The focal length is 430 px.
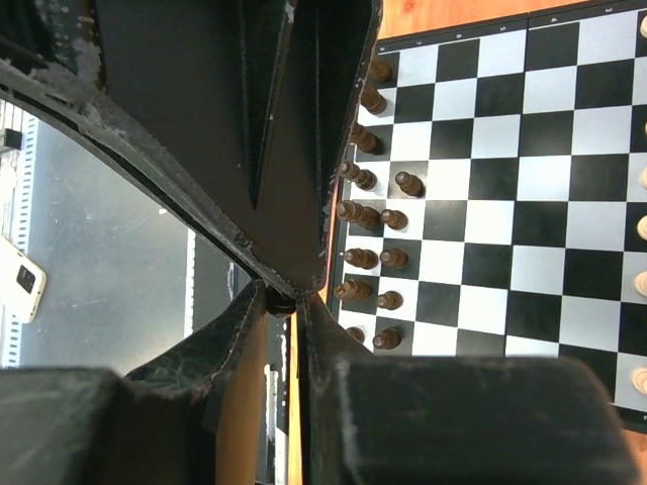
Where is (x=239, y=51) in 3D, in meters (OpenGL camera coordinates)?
(-0.017, 0.039, -0.087)

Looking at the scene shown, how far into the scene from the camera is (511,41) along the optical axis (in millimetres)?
326

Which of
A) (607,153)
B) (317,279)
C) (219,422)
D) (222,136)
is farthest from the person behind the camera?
(607,153)

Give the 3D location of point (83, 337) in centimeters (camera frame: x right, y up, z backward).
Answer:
(-31.1, -12.4, -54.3)

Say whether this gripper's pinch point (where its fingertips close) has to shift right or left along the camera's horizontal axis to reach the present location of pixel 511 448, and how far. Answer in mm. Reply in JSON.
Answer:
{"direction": "right", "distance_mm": 27}

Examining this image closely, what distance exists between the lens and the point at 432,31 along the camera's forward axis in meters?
0.357

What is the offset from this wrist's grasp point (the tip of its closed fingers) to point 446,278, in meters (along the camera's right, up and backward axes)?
(0.106, -0.010, -0.182)

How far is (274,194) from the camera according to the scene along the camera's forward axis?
103mm

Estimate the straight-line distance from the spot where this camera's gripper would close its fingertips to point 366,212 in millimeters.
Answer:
212

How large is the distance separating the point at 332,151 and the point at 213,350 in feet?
0.183

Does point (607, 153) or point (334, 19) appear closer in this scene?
point (334, 19)

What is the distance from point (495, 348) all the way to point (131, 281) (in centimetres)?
40.7

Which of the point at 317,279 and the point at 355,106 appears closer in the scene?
the point at 355,106

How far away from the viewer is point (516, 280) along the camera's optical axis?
1.014ft

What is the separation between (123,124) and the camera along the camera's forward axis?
67mm

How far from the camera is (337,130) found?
0.107 meters

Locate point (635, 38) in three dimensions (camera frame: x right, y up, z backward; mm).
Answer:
(203, 133, -291)

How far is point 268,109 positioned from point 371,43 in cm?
2.8

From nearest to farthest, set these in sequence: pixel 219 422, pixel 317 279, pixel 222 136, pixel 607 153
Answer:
1. pixel 219 422
2. pixel 222 136
3. pixel 317 279
4. pixel 607 153

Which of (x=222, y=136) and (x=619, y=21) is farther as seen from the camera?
(x=619, y=21)

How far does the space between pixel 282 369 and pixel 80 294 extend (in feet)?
1.061

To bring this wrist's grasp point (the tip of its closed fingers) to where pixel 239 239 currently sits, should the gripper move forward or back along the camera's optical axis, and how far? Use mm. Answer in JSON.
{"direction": "back", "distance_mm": 50}

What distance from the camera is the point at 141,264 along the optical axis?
507 millimetres

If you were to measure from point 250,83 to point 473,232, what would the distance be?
0.878 feet

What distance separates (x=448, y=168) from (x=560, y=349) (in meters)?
0.148

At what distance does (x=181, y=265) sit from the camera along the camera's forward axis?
47.6cm

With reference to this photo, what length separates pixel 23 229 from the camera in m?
0.637
